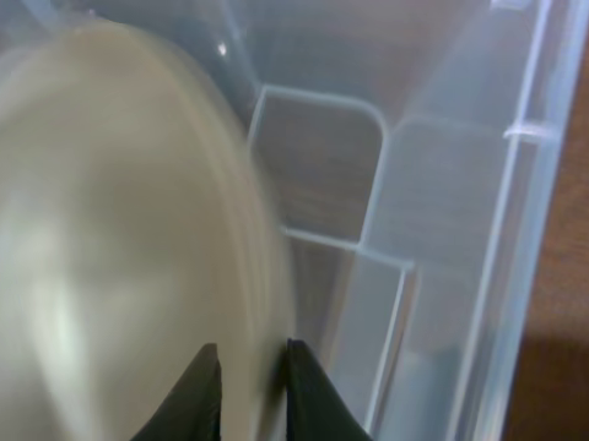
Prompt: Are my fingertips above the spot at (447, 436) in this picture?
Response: yes

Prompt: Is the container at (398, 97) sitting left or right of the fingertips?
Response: right

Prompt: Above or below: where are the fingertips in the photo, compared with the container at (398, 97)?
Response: below

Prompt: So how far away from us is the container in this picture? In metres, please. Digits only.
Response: 0.208

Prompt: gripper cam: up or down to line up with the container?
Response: up

